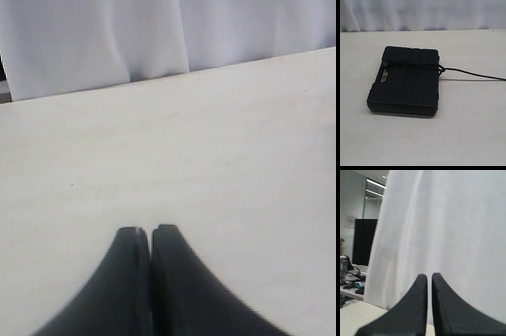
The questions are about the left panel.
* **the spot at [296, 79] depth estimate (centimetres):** 61
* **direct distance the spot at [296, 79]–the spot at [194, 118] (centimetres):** 15
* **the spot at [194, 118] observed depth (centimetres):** 57
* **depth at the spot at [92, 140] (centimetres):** 56
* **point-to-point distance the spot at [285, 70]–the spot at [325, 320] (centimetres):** 40
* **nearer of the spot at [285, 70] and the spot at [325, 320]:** spot at [325, 320]
